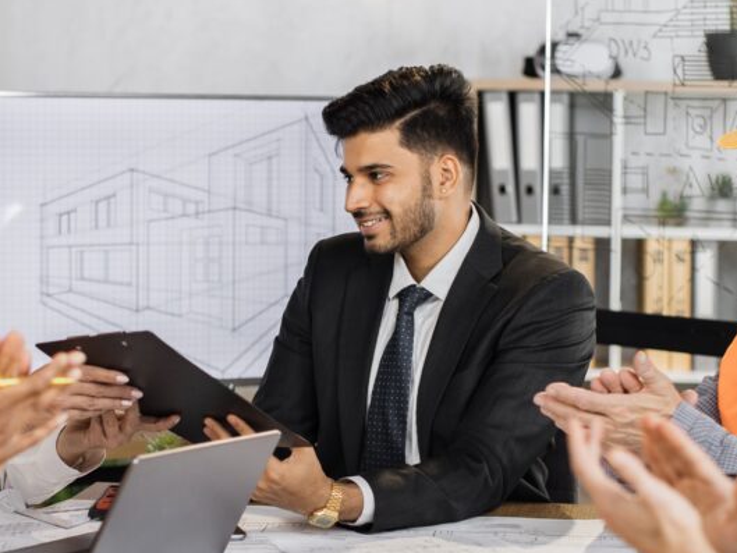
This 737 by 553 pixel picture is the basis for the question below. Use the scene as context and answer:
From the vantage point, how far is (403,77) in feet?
9.08

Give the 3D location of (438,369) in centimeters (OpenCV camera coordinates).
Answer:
(12, 16, 247)

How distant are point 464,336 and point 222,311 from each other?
4.99 ft

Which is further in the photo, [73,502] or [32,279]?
[32,279]

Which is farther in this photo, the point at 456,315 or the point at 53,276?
the point at 53,276

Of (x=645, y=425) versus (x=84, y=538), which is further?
(x=84, y=538)

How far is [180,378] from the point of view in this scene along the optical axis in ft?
6.36

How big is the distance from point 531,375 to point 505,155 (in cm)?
180

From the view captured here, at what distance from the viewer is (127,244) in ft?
12.6

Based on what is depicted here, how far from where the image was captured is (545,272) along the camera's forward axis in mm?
2519

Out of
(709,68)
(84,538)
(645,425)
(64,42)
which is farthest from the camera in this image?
(64,42)

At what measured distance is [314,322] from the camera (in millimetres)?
2653

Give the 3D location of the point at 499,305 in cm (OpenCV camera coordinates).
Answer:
(23, 5, 249)

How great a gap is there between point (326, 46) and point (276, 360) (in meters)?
2.07

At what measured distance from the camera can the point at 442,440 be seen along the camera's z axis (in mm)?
2409

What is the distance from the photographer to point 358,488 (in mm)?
2038

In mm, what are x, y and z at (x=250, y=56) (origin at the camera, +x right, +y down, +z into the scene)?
(-390, -723, 4624)

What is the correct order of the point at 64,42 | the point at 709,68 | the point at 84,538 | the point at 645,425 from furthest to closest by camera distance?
the point at 64,42 > the point at 709,68 > the point at 84,538 > the point at 645,425

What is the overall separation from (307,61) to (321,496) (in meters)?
2.79

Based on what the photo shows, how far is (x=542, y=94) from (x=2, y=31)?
1.84 metres

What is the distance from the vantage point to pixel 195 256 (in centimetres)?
389

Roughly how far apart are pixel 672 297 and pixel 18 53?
2331mm

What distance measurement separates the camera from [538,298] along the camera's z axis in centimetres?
247
